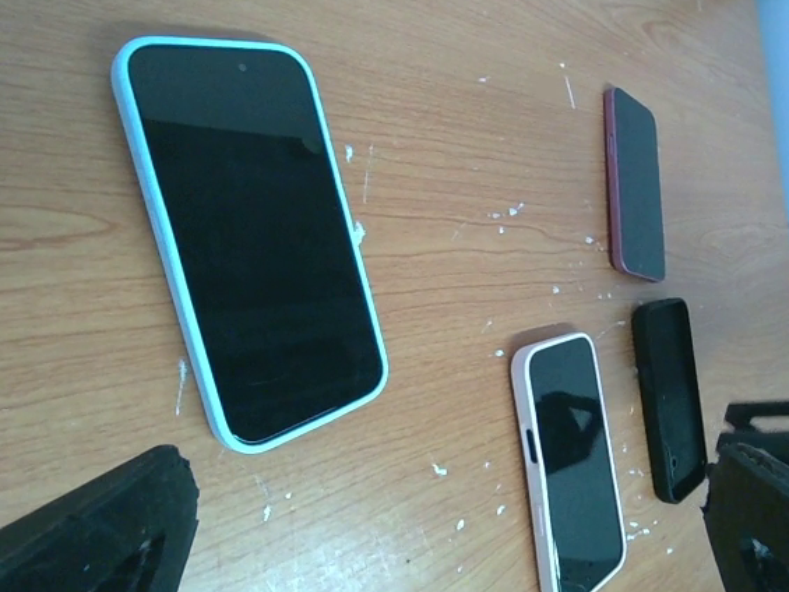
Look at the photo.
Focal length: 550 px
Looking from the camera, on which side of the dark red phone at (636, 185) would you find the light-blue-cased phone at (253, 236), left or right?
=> left
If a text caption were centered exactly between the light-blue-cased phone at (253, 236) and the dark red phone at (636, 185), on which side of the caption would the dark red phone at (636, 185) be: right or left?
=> right
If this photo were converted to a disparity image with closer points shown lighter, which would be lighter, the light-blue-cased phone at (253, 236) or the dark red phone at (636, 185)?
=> the light-blue-cased phone
